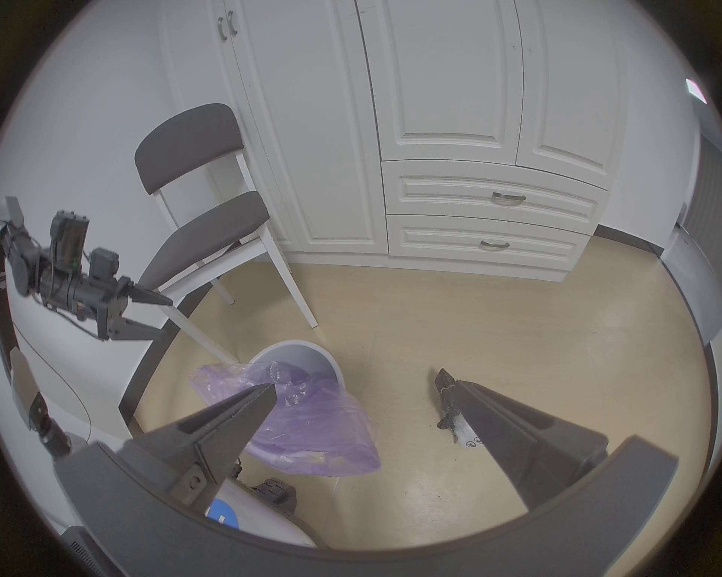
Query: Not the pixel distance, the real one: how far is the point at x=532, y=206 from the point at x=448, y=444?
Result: About 73.5 cm
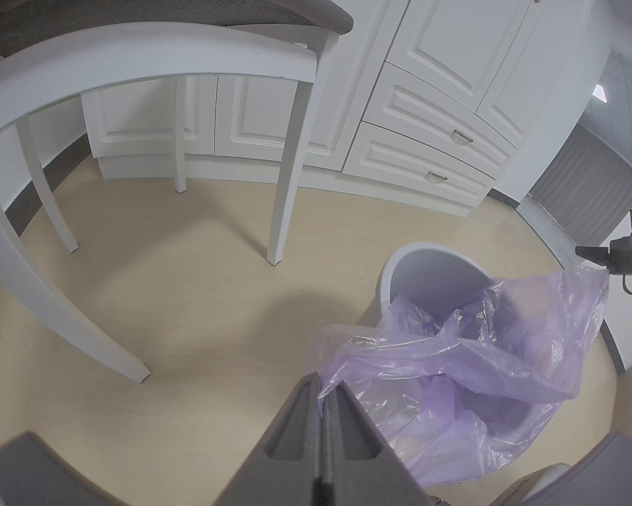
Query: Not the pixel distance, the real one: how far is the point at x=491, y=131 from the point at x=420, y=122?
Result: About 36.2 cm
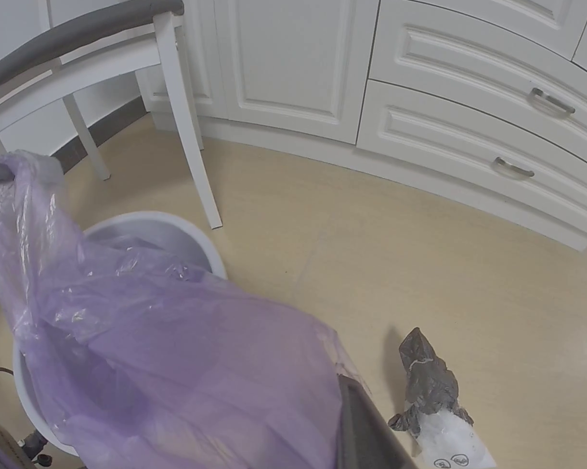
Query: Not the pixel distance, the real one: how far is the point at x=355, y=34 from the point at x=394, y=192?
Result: About 39.9 cm
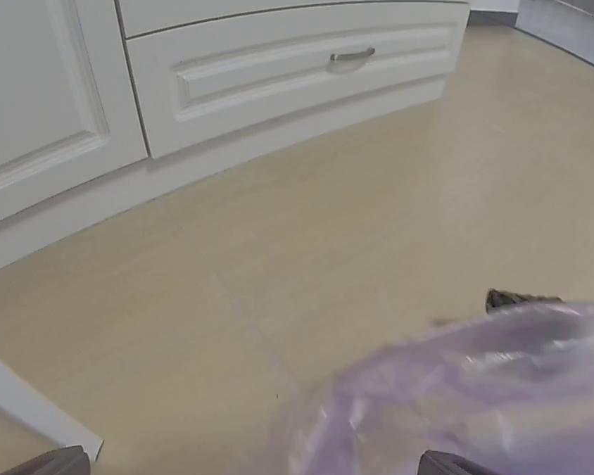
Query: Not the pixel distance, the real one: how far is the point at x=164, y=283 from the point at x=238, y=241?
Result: About 12.5 cm
